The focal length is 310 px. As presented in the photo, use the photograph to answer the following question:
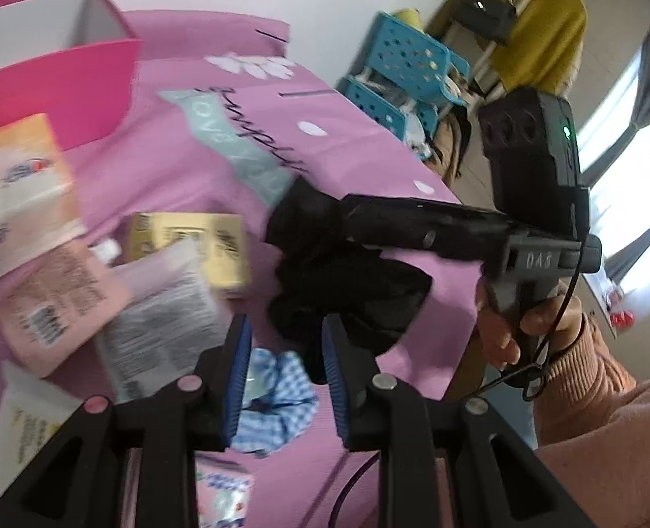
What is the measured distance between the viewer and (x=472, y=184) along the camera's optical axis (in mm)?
1522

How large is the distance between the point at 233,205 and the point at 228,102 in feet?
0.468

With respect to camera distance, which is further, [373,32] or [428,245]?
[373,32]

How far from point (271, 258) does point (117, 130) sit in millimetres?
178

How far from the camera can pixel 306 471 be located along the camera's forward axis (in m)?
0.152

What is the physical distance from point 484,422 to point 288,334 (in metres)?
0.136

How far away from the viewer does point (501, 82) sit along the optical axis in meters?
0.818

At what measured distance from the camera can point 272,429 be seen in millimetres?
138

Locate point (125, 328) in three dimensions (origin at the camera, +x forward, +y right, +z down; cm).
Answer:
(12.6, -9.4, 3.3)

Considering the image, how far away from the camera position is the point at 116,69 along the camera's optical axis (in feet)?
0.503

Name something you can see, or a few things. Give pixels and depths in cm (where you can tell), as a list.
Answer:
- clear-ish packet (162, 313)
- pink spouted pouch (56, 303): 11.4 cm
- bed (350, 140): 37.3 cm
- blue-and-white gingham scrunchie (279, 404): 15.7 cm
- yellow packet (227, 258): 17.4 cm

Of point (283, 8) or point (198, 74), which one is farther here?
point (283, 8)

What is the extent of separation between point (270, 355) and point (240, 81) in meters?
0.347

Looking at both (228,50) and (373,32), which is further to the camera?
(373,32)

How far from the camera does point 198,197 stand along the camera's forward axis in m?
0.216

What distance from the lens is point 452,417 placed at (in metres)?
0.070

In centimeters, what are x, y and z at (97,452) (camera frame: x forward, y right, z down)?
(4.4, -4.6, 4.1)

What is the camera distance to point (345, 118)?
0.399 meters
